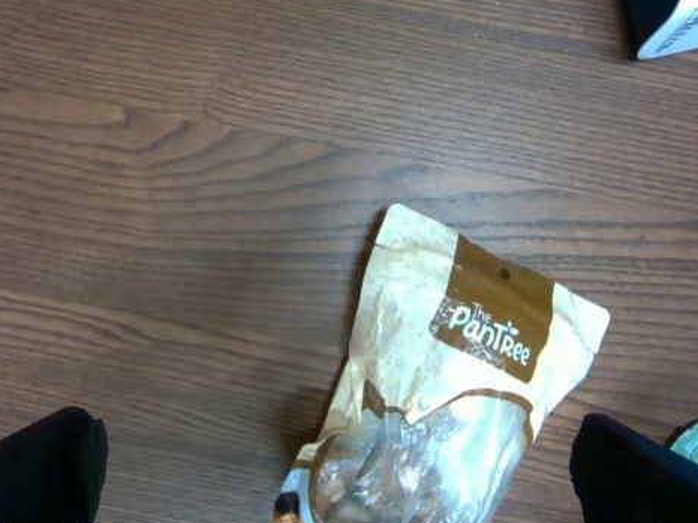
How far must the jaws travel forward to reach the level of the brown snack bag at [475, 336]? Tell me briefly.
Roughly 5.8 in ahead of the tips.
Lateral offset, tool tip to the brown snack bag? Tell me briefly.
Just about 3.1 in right.
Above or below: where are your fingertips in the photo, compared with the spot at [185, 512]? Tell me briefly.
The fingertips appear above the spot at [185, 512] in the photo.
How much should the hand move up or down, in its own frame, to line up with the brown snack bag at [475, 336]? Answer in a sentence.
Move the gripper 3.0 in down.
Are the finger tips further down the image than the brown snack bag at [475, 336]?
Yes.
